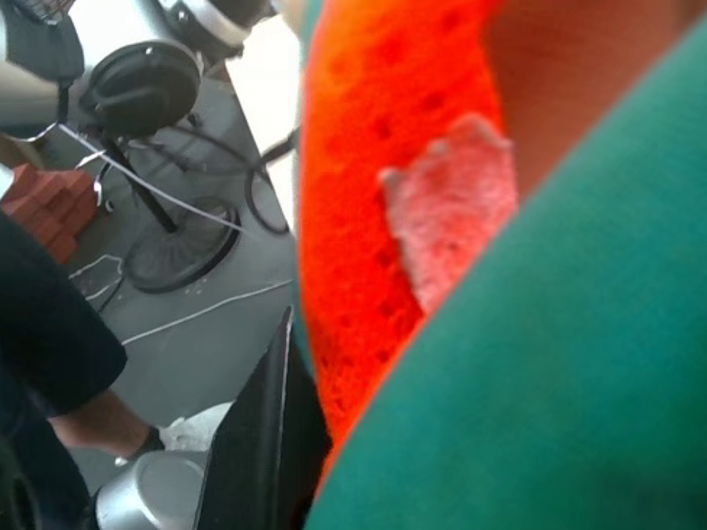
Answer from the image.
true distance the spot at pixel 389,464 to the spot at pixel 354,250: 2.2 centimetres.
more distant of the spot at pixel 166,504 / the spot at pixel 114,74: The spot at pixel 166,504.
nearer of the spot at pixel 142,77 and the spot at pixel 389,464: The spot at pixel 389,464.
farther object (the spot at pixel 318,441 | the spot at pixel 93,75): The spot at pixel 93,75.
